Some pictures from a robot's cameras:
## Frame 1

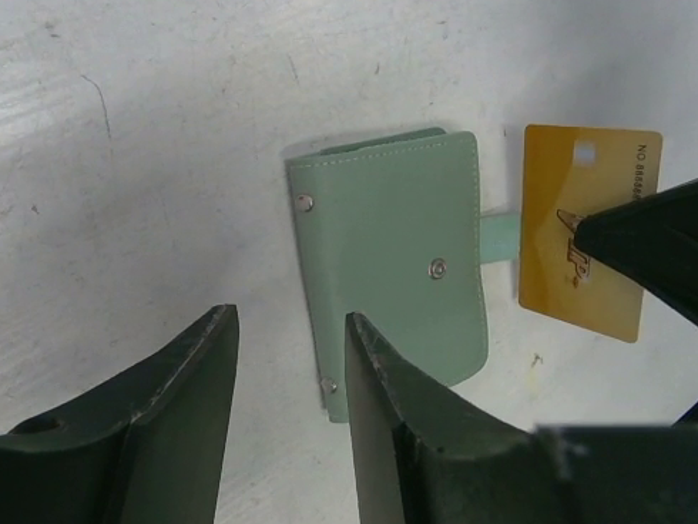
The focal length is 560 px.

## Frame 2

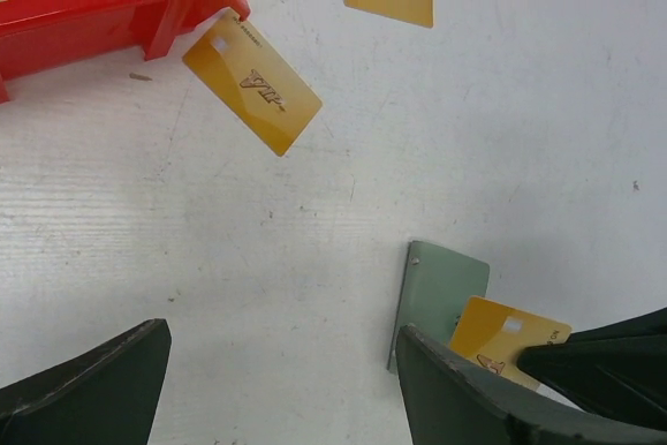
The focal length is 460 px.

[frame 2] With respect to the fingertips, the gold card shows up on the left side of the frame.
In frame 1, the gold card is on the right.
